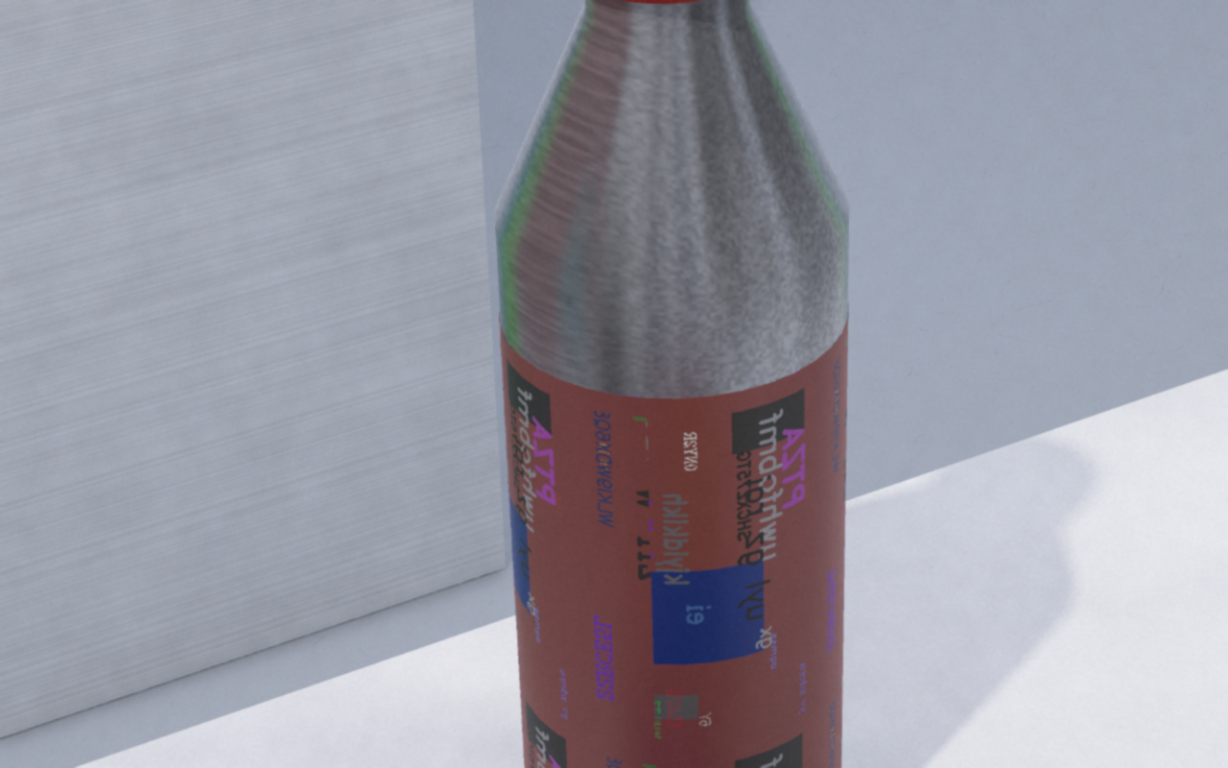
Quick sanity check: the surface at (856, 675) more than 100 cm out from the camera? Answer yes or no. no
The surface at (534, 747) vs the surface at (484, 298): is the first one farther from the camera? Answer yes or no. no
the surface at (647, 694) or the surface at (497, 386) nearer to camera the surface at (647, 694)
